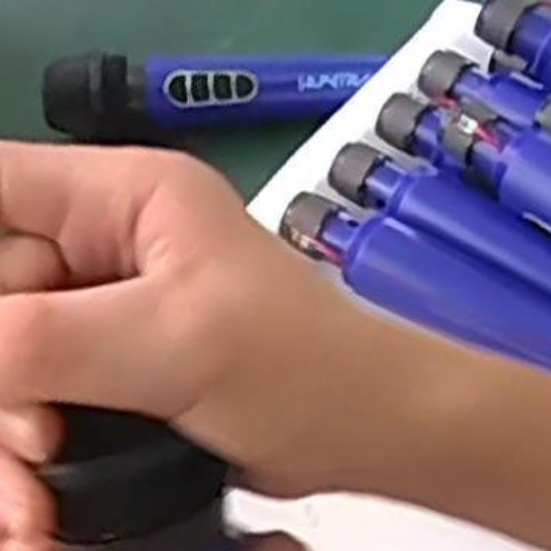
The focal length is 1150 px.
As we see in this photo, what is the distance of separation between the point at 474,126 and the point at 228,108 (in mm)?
179

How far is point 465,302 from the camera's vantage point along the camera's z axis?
501 mm

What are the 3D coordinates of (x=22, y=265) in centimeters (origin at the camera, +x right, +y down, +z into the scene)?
(-5.8, -0.2, 27.0)

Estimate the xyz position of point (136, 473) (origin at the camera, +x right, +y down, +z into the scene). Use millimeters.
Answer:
(-31, 44, 255)

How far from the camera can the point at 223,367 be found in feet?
0.795

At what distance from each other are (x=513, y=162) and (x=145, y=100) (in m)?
0.238

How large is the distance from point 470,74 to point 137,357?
414 millimetres

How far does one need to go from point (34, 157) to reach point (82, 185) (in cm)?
1.3

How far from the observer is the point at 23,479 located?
9.87 inches

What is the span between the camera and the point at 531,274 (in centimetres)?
51.4

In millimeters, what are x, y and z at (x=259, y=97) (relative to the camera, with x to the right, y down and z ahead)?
(-9, -101, 661)

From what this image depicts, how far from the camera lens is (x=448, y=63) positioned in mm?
619

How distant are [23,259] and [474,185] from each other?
319 millimetres

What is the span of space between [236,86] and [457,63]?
12.8cm

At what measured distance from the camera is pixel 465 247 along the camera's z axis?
0.524 meters

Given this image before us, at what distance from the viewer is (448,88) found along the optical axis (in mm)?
618

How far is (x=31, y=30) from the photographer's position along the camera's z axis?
0.814m

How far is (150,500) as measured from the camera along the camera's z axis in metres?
0.260

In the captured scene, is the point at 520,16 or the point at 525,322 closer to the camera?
the point at 525,322
